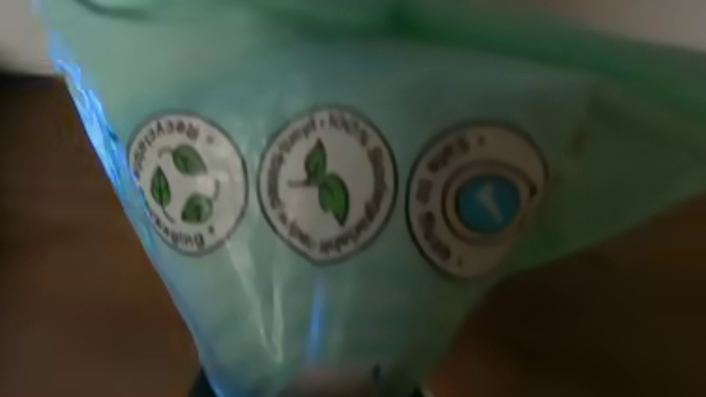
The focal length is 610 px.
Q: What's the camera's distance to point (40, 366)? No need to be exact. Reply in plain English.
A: 0.21 metres.
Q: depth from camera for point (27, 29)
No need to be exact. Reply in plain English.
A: It's about 0.22 metres away.
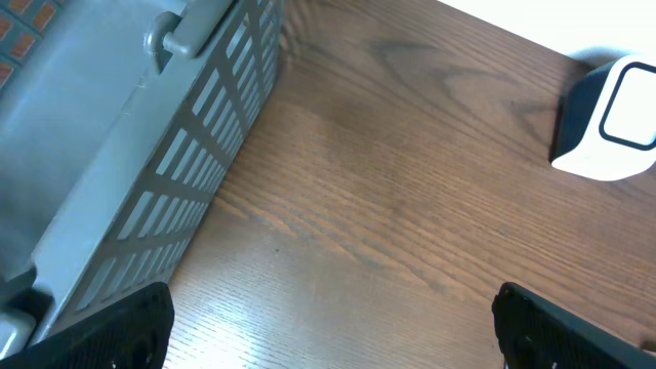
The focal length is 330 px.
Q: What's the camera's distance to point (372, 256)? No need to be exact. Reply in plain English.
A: 0.38 metres.
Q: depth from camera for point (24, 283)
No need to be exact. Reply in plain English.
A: It's about 0.13 metres away.
